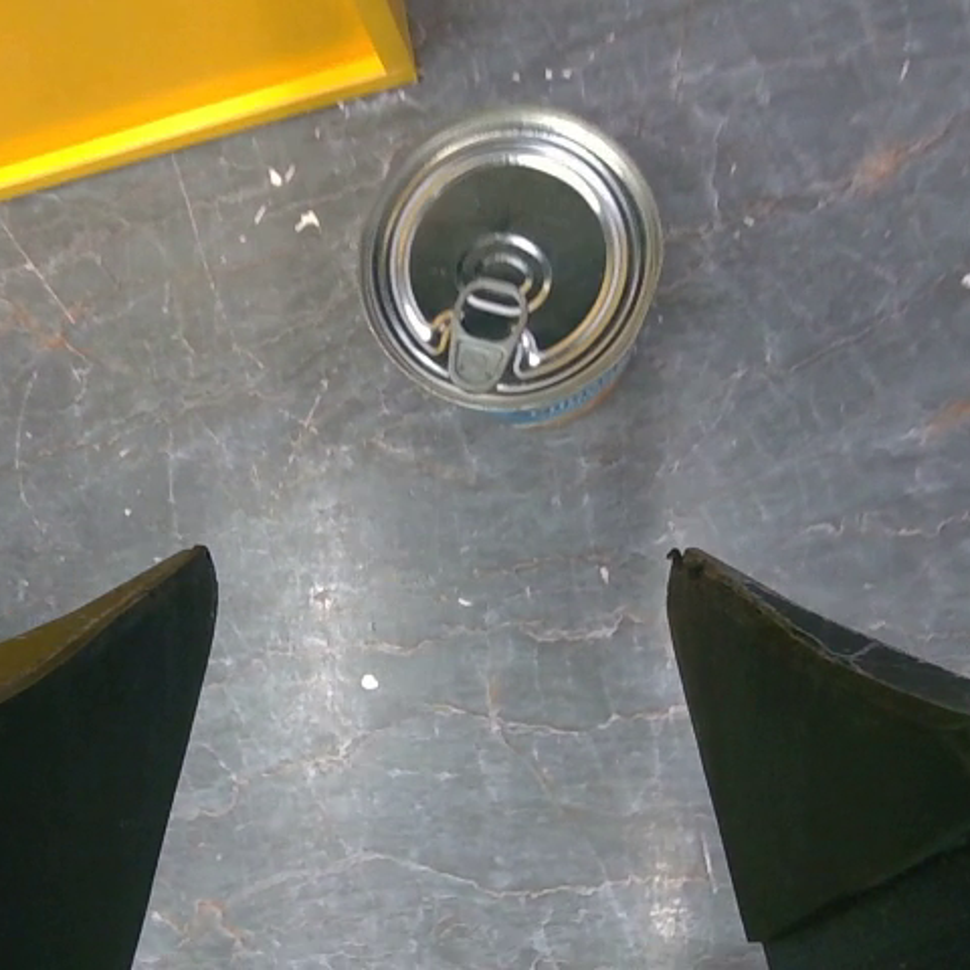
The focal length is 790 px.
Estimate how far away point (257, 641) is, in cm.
35.1
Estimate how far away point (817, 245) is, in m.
0.308
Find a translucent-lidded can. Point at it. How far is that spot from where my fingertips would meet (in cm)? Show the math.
Where the fingertips would meet: pixel (438, 576), depth ≈ 14.9 cm
Translucent-lidded can: pixel (514, 237), depth ≈ 22.1 cm
Forward = object depth - fingertip depth = 22.1 - 14.9 = 7.2 cm
Right of the fingertips ≈ 2.0 cm
Down from the fingertips ≈ -8.7 cm
Distance = sqrt(forward^2 + right^2 + down^2) = sqrt(7.2^2 + 2.0^2 + (-8.7)^2) = 11.5 cm
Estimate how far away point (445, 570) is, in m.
0.336
